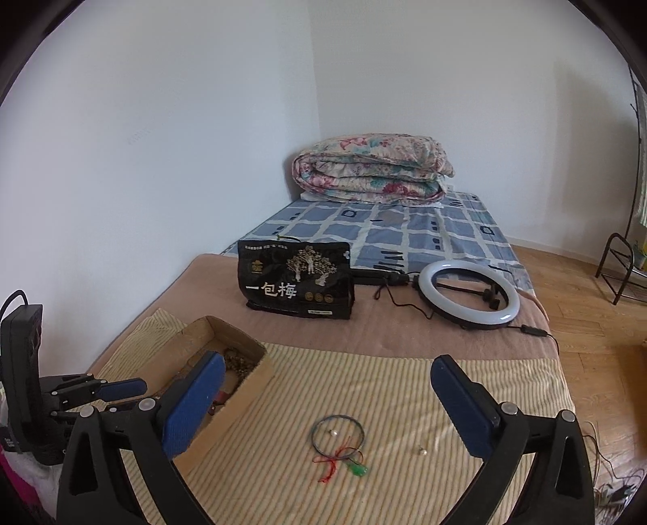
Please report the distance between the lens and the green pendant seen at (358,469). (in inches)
9.6 in.
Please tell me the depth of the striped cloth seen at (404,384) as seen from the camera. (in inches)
13.7 in.
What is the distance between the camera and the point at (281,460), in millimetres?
262 mm.
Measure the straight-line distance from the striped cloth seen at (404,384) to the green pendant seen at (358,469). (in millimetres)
152 mm.
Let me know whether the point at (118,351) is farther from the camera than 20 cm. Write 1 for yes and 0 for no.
1
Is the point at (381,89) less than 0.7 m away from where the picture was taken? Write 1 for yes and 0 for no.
0
